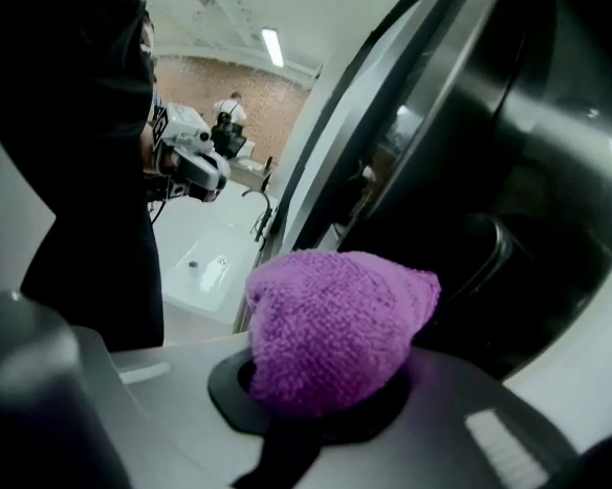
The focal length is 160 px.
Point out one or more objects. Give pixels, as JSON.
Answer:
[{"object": "purple cloth", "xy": [333, 330]}, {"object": "dark rounded handle", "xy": [490, 257]}]

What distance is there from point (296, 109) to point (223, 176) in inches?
157.84

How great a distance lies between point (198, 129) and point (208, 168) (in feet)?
0.379

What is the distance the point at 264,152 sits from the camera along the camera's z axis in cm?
341.4

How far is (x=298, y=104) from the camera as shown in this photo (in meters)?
2.891

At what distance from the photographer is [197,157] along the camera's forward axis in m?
0.228

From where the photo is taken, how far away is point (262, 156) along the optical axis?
346.2 centimetres

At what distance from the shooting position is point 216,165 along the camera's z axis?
0.828 ft

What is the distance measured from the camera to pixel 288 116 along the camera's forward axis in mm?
3035

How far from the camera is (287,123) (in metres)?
3.102

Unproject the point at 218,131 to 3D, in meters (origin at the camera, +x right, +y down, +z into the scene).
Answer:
(-1.338, -1.714, 1.941)

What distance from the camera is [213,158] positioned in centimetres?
25.7

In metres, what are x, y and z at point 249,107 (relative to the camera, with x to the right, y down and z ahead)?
(-1.309, -3.138, 2.861)
